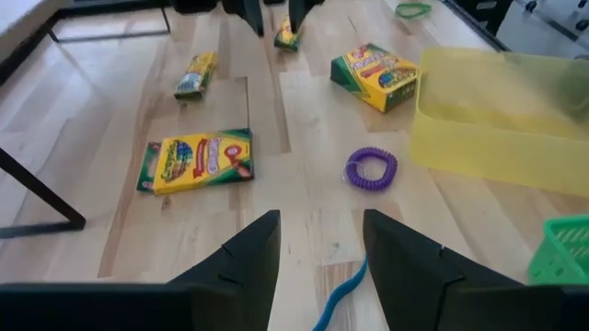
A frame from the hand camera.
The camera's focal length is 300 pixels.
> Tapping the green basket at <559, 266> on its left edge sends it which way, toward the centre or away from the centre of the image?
away from the centre
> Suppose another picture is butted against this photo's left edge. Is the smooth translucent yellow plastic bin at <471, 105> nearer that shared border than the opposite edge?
no
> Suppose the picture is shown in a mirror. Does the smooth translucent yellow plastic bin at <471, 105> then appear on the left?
yes
